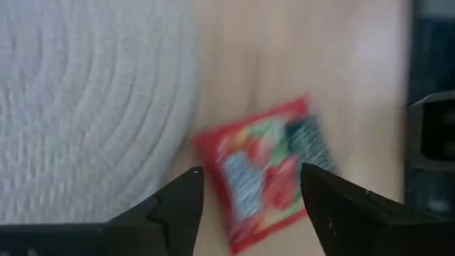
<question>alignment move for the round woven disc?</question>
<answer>left by 0.071 m / up by 0.032 m</answer>
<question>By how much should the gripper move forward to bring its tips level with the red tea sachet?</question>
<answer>0.007 m</answer>
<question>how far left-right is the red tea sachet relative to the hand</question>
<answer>right by 0.011 m</answer>
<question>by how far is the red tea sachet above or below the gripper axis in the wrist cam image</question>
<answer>down by 0.004 m</answer>
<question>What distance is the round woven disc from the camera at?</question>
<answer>0.097 m</answer>
